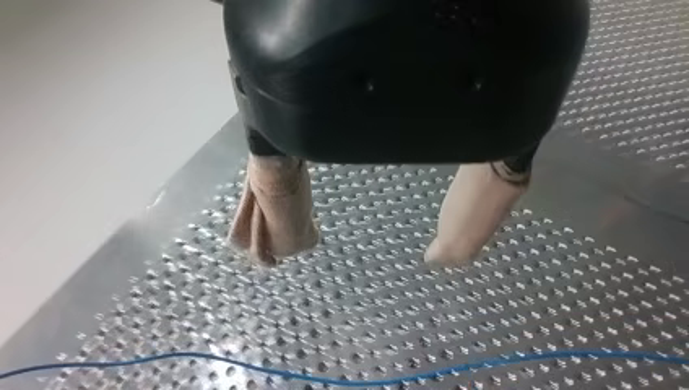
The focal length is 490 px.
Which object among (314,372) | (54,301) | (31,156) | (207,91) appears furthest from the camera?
(207,91)

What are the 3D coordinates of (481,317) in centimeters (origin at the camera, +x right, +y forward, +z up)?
(11.2, 42.0, -9.1)

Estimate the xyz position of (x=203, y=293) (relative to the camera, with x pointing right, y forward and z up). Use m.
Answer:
(-0.127, 0.431, -0.072)

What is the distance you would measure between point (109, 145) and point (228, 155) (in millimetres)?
128

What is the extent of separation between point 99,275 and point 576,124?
513 mm

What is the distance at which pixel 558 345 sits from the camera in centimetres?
40.8

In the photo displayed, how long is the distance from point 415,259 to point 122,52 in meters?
0.450

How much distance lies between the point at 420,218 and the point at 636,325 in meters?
0.205

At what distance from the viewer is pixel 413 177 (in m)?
0.510

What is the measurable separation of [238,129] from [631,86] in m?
0.464

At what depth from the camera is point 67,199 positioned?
48.7 centimetres

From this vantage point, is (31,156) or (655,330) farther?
(31,156)

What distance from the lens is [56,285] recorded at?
1.424 feet

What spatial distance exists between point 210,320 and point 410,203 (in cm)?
21.7

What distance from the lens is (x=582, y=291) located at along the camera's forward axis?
0.436 meters

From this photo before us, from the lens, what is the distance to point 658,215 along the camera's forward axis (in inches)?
19.09

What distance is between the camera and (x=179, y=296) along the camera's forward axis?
42.8 centimetres

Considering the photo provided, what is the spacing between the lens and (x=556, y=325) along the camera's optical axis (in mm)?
417

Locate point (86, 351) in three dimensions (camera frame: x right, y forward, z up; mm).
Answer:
(-212, 399, -114)

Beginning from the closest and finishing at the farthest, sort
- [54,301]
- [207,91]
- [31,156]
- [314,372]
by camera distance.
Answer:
1. [314,372]
2. [54,301]
3. [31,156]
4. [207,91]

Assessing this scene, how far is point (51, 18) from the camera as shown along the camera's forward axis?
0.655 m

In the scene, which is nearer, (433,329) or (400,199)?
(433,329)

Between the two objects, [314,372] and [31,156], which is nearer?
[314,372]
